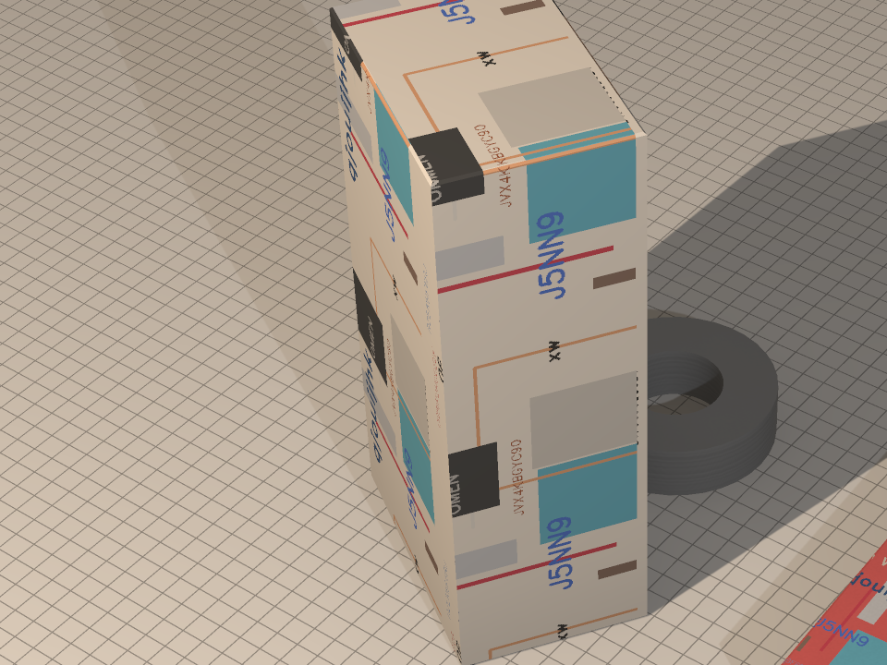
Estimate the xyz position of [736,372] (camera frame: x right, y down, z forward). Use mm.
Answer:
(96, 13, 875)

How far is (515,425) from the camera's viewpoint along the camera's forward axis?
75.1 cm

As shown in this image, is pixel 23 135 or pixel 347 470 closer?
pixel 347 470

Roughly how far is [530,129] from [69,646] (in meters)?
0.234

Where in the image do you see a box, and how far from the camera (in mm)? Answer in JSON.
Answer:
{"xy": [500, 311], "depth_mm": 723}

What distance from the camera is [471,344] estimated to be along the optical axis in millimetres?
727

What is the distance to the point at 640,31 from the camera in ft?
3.498

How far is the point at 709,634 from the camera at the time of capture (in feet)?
2.661

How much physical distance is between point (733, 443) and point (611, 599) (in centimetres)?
7.5

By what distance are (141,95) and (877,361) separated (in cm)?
31.9

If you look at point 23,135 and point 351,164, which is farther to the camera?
point 23,135

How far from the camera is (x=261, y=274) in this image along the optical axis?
3.142 feet

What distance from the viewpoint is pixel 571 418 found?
75.6cm

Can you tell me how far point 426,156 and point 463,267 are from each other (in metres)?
0.032

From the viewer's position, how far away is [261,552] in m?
0.848

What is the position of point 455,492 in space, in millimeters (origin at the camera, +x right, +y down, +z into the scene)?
(4, 46, 759)

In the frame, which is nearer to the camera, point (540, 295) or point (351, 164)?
point (540, 295)

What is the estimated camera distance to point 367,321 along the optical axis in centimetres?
81.5
